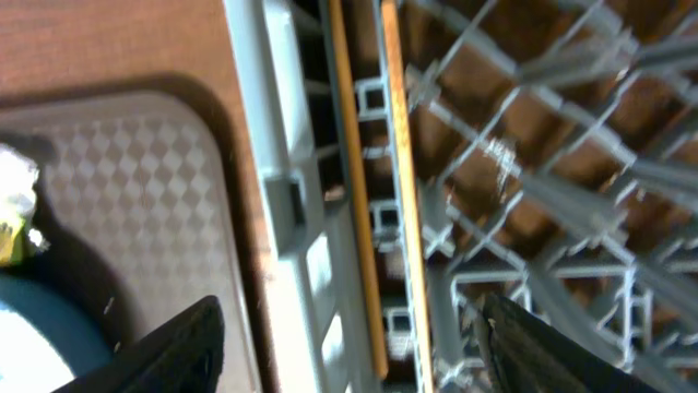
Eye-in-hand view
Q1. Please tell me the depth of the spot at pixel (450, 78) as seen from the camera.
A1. I'd estimate 7.8 inches.

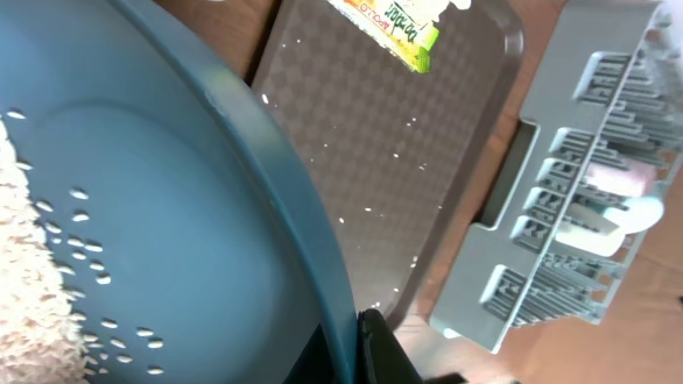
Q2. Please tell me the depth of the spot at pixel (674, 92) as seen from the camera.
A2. I'd estimate 23.1 inches.

